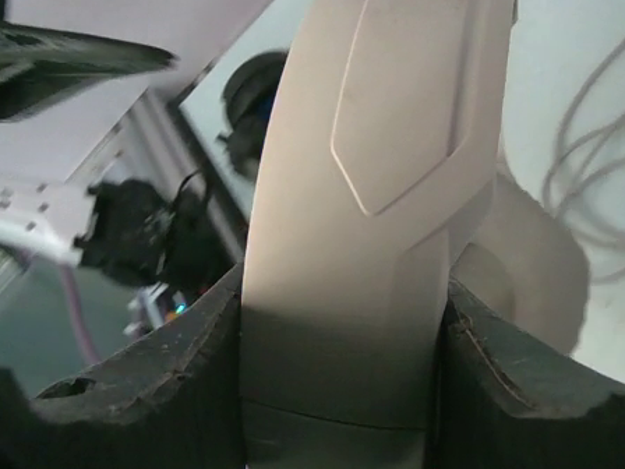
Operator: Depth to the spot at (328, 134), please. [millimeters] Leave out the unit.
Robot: 110
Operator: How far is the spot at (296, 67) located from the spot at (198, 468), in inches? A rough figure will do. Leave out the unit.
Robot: 3
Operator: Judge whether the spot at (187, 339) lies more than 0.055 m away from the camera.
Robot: yes
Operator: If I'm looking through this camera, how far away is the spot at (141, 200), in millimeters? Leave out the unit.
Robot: 543
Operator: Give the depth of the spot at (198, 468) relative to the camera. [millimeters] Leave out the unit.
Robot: 77
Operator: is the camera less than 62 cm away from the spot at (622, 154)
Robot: yes
